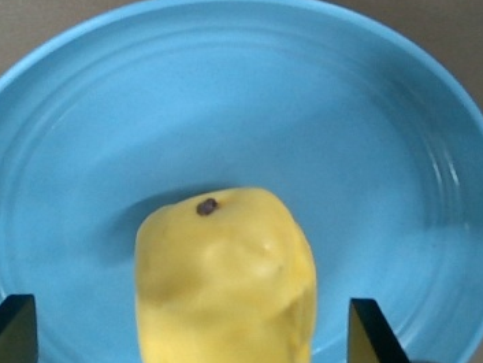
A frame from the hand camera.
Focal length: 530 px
EE-frame vertical error the potato:
0.7 centimetres up
the potato left/right from fingers:
0.9 centimetres to the right
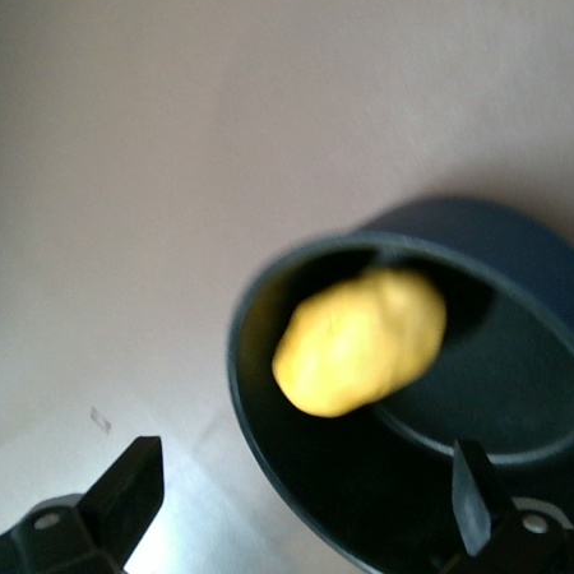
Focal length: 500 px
EE-frame vertical error the pot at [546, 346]:
1.5 centimetres up
the potato left/right from fingers:
1.8 centimetres to the right
